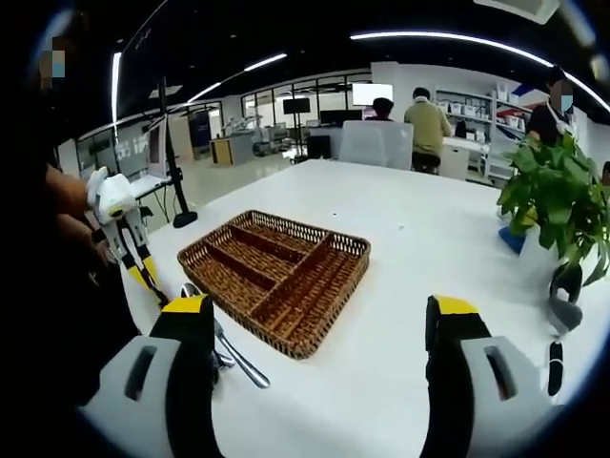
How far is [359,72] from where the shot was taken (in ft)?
15.11

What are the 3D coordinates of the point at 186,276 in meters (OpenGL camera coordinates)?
(-0.296, -0.145, -0.377)

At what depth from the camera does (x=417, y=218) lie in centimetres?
54.0

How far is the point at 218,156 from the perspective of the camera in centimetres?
497.4

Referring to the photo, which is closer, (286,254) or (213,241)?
(286,254)

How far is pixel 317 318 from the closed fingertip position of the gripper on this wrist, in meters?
0.19

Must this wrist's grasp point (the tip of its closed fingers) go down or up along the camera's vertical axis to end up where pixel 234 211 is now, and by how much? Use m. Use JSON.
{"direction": "up", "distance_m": 0.061}

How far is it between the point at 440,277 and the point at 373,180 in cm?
57.8

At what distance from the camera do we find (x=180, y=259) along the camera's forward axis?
0.37m

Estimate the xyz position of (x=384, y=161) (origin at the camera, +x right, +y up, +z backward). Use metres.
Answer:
(0.391, 0.290, -1.072)

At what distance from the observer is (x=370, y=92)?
2588mm

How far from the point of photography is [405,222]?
522 millimetres

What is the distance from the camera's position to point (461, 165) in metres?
2.11

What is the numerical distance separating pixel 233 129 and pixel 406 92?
4954 mm

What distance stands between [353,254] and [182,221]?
0.57 meters

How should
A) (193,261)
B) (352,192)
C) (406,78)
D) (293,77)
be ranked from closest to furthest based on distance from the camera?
(193,261)
(352,192)
(406,78)
(293,77)

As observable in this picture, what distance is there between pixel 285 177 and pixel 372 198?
46.2 cm

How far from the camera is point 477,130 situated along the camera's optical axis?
3.38 metres

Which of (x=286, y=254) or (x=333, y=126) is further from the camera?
(x=333, y=126)

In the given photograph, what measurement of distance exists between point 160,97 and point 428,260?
43.95 inches

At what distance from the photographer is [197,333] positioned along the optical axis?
0.06 m

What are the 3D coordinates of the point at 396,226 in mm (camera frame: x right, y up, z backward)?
(216, -37, -512)

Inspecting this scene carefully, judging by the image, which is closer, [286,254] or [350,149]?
[286,254]

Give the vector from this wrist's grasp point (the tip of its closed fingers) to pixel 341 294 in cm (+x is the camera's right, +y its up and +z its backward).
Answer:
(2.7, -6.4, -15.0)

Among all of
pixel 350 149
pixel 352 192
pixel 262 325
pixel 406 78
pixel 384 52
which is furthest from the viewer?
pixel 406 78

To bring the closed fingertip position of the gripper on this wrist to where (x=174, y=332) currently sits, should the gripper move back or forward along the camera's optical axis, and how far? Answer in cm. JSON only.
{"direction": "back", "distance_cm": 6.8}

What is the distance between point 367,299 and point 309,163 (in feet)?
3.25
